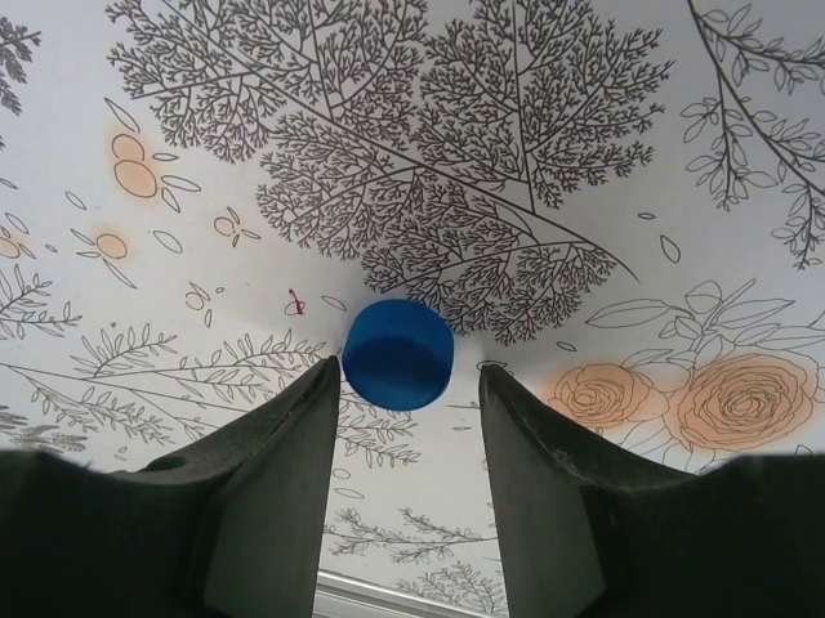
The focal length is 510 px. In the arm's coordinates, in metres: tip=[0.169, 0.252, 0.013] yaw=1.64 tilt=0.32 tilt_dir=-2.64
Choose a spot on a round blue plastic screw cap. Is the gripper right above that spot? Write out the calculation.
Round blue plastic screw cap: pixel (400, 348)
Going straight down, the gripper lands at: (409, 372)
Gap right in the picture ≈ -0.001 m
Gap up in the picture ≈ 0.015 m
Picture right, in the arm's axes = (cos(yaw), sin(yaw)) = (cos(1.64), sin(1.64)) = (-0.069, 0.998)
Picture up, in the arm's axes = (-sin(yaw), cos(yaw)) = (-0.998, -0.069)
Move = gap right × picture right + gap up × picture up = -0.001 × (-0.069, 0.998) + 0.015 × (-0.998, -0.069) = (-0.015, -0.002) m
Goal = tip + move = (0.169, 0.252) + (-0.015, -0.002) = (0.154, 0.250) m
Distance to move = √((-0.015)² + (-0.002)²) = 0.015 m
Lined up (within 0.02 m)? 0.015 < 0.02, so yes
